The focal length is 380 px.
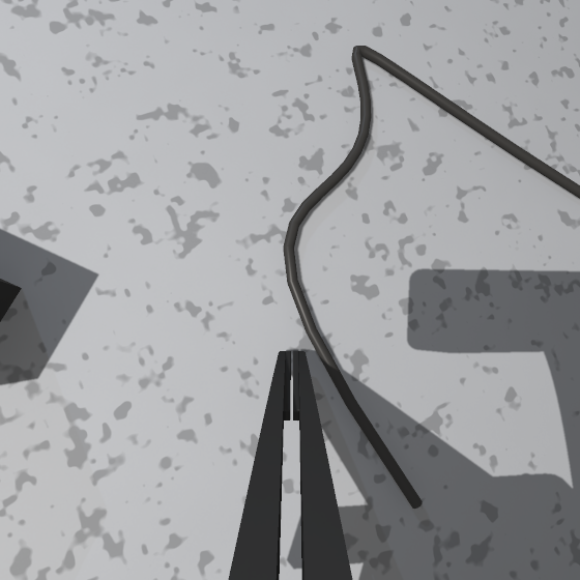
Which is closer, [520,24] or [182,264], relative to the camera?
[182,264]

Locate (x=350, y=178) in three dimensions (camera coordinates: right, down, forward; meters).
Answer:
(0.024, -0.044, 0.153)

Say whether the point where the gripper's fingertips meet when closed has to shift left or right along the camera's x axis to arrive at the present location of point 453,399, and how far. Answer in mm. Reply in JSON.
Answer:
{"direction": "right", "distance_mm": 61}

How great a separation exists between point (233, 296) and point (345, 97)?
9.5cm

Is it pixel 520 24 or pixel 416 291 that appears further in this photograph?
pixel 520 24

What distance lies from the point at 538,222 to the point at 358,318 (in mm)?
91

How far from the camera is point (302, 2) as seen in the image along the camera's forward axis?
0.538 ft

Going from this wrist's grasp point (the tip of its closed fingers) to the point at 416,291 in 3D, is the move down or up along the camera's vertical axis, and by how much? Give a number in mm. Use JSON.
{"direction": "up", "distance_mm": 22}

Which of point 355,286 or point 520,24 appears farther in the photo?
point 520,24

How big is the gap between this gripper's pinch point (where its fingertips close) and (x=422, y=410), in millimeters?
53

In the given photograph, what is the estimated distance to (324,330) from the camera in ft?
0.463

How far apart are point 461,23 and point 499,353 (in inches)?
5.86

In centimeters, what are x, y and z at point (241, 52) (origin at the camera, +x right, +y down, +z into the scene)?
(-1.9, -9.6, 15.5)

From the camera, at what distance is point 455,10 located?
0.176 m

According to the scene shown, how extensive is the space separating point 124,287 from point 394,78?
5.48 inches

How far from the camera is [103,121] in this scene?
0.142 m

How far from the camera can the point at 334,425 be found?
13.6 cm

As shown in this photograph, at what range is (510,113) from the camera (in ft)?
0.562

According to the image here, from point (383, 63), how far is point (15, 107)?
0.143 meters

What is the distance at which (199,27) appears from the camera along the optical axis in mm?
154

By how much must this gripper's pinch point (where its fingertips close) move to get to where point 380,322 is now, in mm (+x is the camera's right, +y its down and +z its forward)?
(33, -10, 11)

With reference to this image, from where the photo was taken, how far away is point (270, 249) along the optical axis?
143mm

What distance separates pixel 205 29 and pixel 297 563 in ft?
0.657

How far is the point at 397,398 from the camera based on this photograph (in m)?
0.141

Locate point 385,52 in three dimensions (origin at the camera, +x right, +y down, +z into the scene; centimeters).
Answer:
(4.1, -10.3, 16.6)
